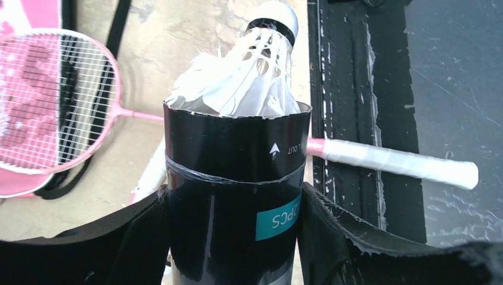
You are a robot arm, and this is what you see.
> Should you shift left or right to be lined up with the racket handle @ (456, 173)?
Right.
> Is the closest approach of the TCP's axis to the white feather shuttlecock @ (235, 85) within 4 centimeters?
Nope.
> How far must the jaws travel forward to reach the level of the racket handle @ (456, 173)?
7.8 centimeters.
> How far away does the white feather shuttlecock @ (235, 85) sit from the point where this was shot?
9.8 centimeters.
